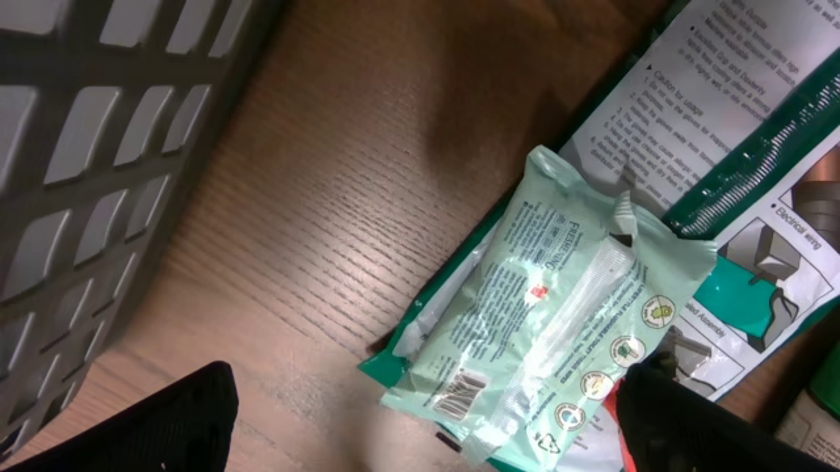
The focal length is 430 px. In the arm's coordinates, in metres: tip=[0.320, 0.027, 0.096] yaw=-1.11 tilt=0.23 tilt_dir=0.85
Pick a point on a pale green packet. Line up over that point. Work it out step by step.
Pale green packet: at (561, 310)
Where the gripper would land: (441, 252)
Gap right in the picture: about 0.048 m
Gap up in the picture: about -0.011 m
Picture right, in the arm's axes = (cos(yaw), sin(yaw)) = (cos(-1.11), sin(-1.11)) = (0.445, -0.896)
Picture up, in the arm's axes = (-sin(yaw), cos(yaw)) = (0.896, 0.445)
Move = gap right * picture right + gap up * picture up = 0.048 * (0.445, -0.896) + (-0.011) * (0.896, 0.445) = (0.012, -0.048) m
Goal = tip + move = (0.320, 0.027) + (0.012, -0.048) = (0.332, -0.021) m
Length of the move = sqrt(0.012^2 + (-0.048)^2) = 0.049 m
Already lined up (within 0.02 m)? 0.049 >= 0.02, so no
